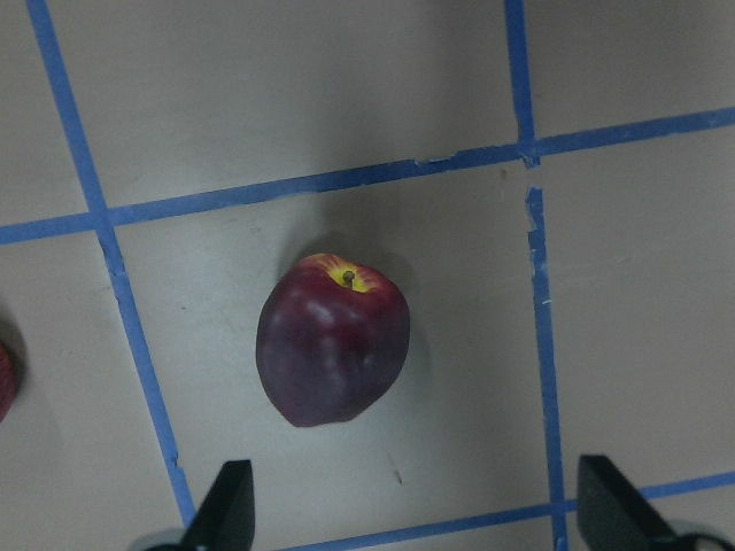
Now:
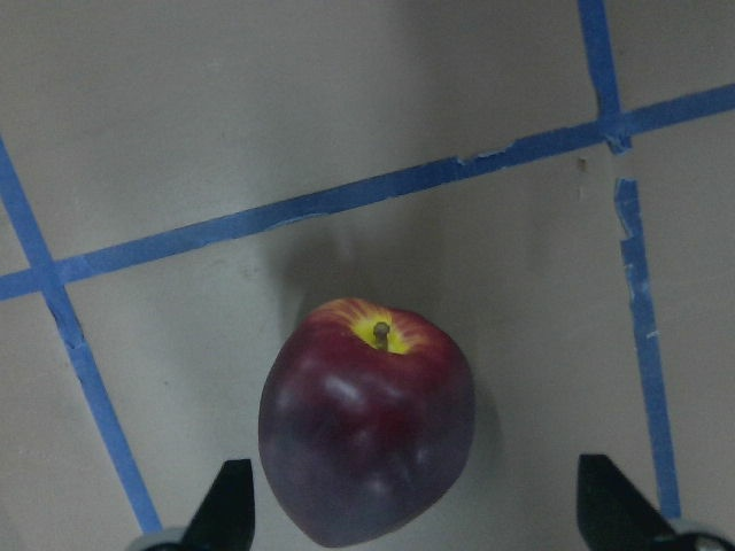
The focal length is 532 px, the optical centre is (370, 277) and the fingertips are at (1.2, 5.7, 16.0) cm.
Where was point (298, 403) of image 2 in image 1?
[287, 317]
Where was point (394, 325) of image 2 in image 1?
[358, 274]
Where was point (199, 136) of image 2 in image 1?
[227, 126]
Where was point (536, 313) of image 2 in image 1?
[463, 279]
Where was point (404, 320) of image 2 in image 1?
[365, 272]
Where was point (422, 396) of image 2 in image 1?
[373, 320]
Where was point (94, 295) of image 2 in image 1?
[135, 237]
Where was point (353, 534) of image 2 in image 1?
[315, 415]
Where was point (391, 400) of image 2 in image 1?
[352, 321]
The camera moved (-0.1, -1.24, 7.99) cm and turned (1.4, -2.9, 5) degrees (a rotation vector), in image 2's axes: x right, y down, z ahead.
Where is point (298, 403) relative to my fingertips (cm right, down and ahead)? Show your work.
Same point in image 1: (287, 317)
Lens distortion: small
With the camera's turn undone = (287, 317) rotated by (-1.4, 2.9, -5) degrees = (319, 336)
Disparity in y = 336 − 403 = -67 px
Pixels from centre = 336 − 277 = 59 px
Depth = (focal length × move down − pixels from centre × move ahead) / disparity = (532 × (-1.24) − 59 × 7.99) / (-67) = (-659.68 − 471.41) / (-67) = -1131.09 / (-67) = 16.9 cm
Right of the camera = (x − centre x) × depth / focal length = (298 − 370) × 16.9 / 532 = -2.3 cm
Down from the camera = (y − centre y) × depth / focal length = (403 − 277) × 16.9 / 532 = 4.0 cm
From the fingertips = (right, down, depth) − fingertips = (-2.3, 4.0, 16.9) − (1.2, 5.7, 16.0) = (-3.5, -1.7, 0.9) cm
Between the fingers? maybe
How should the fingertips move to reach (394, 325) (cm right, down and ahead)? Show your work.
Same point in image 1: (358, 274)
Lens distortion: small
With the camera's turn undone = (358, 274) rotated by (-1.4, 2.9, -5) degrees = (385, 287)
Disparity in y = 287 − 325 = -38 px
Pixels from centre = 287 − 277 = 10 px
Depth = (focal length × move down − pixels from centre × move ahead) / disparity = (532 × (-1.24) − 10 × 7.99) / (-38) = (-659.68 − 79.9) / (-38) = -739.58 / (-38) = 19.5 cm
Right of the camera = (x − centre x) × depth / focal length = (394 − 370) × 19.5 / 532 = 0.9 cm
Down from the camera = (y − centre y) × depth / focal length = (325 − 277) × 19.5 / 532 = 1.8 cm
From the fingertips = (right, down, depth) − fingertips = (0.9, 1.8, 19.5) − (1.2, 5.7, 16.0) = (-0.3, -3.9, 3.5) cm
Between the fingers? no
